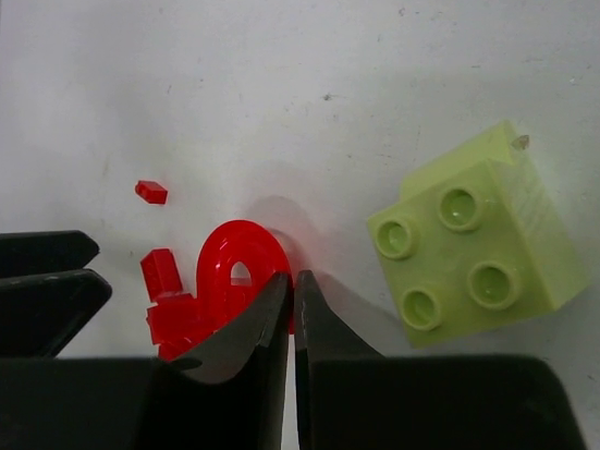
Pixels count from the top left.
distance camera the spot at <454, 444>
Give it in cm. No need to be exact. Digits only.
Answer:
3
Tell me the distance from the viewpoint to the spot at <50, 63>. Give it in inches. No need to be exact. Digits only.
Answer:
14
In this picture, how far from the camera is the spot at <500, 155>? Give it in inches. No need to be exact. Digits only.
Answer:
4
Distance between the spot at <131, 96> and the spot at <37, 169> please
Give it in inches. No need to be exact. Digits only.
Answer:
7
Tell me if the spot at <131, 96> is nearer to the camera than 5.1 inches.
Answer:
nope
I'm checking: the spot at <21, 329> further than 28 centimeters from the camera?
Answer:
nope
